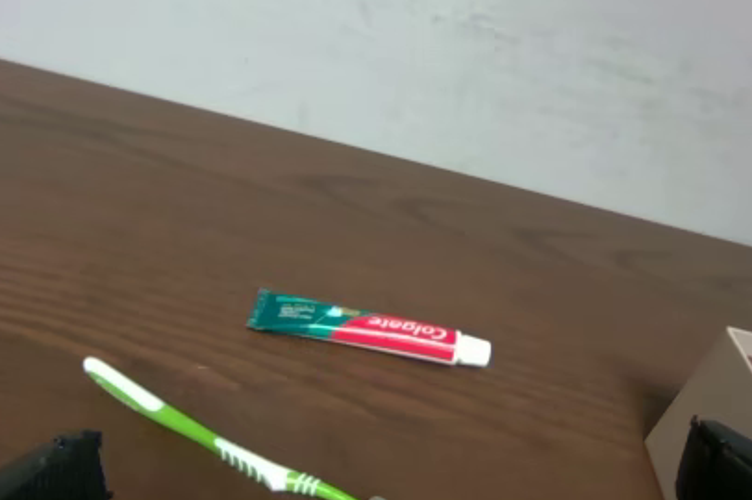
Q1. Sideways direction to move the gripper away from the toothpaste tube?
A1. Right.

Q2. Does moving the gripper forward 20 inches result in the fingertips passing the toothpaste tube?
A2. Yep.

